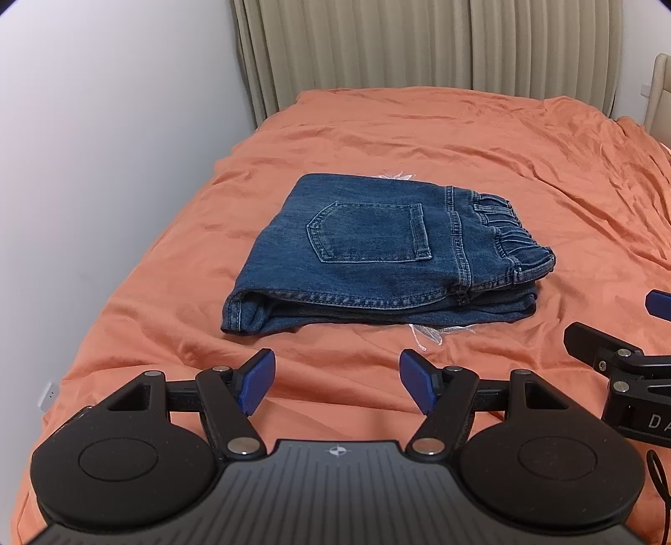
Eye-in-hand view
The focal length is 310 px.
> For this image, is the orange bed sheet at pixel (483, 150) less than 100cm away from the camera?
yep
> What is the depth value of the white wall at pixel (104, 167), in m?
around 0.738m
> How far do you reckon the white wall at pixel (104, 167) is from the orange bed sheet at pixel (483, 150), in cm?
around 104.5cm
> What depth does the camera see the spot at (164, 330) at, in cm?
around 23.3cm
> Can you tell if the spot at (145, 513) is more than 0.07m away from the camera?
nope
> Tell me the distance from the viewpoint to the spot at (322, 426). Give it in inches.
around 6.5in
